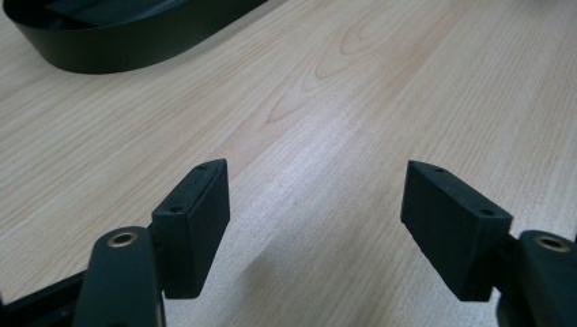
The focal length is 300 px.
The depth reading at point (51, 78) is 0.201 meters.
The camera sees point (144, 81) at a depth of 0.193 meters.
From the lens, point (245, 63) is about 0.197 meters away.
